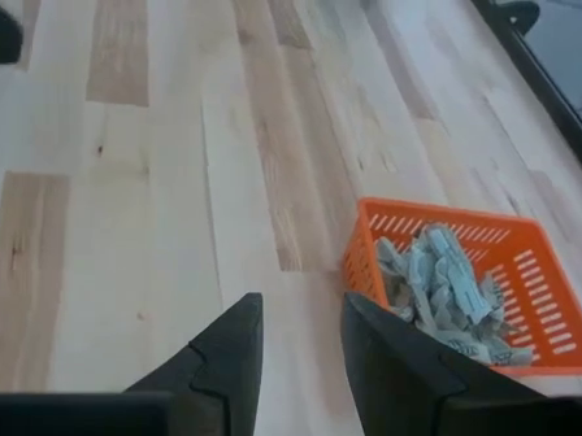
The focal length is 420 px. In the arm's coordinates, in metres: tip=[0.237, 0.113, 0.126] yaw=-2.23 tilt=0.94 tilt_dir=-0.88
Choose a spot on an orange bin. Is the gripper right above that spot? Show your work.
Orange bin: at (504, 242)
Where the gripper would land: (203, 405)
Error right in the picture: about 0.214 m
Error up in the picture: about 0.123 m
Picture right, in the arm's axes = (cos(yaw), sin(yaw)) = (cos(-2.23), sin(-2.23)) = (-0.612, -0.790)
Picture up, in the arm's axes = (-sin(yaw), cos(yaw)) = (0.790, -0.612)
Move = error right * picture right + error up * picture up = 0.214 * (-0.612, -0.790) + 0.123 * (0.790, -0.612) = (-0.034, -0.244) m
Goal = tip + move = (0.237, 0.113) + (-0.034, -0.244) = (0.203, -0.131) m
Length of the move = sqrt((-0.034)^2 + (-0.244)^2) = 0.246 m
Lined up (within 0.02 m)? 0.246 >= 0.02, so no
